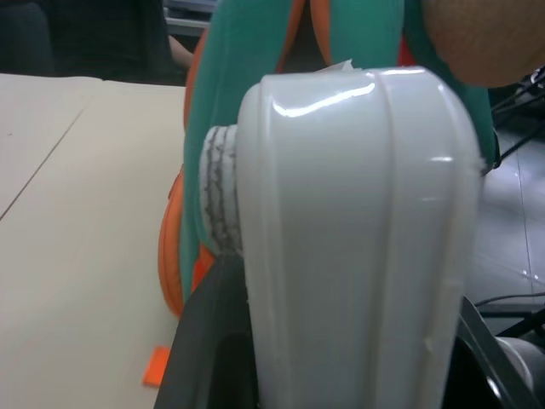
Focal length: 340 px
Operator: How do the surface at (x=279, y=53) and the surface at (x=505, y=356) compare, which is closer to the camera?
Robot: the surface at (x=505, y=356)
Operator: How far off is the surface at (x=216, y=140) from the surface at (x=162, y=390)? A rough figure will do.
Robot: 45 millimeters
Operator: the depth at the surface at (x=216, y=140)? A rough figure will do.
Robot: 63 millimeters
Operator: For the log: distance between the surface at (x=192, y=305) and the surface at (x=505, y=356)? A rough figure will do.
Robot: 60 millimeters
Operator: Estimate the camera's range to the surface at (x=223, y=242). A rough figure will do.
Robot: 61 millimeters
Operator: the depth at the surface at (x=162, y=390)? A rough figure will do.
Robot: 56 millimeters
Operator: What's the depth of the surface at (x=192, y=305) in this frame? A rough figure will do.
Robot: 66 millimeters
